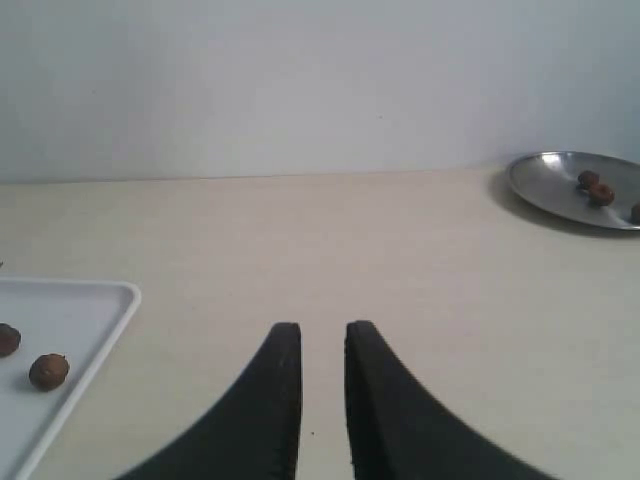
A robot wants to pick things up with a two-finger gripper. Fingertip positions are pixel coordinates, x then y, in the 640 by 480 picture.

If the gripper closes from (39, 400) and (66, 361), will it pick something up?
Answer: Yes

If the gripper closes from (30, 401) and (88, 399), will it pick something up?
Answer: No

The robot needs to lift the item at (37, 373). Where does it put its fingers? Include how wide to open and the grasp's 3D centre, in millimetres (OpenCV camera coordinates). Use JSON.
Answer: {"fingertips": [[17, 395], [86, 364]], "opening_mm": 47, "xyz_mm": [-195, 117, 365]}

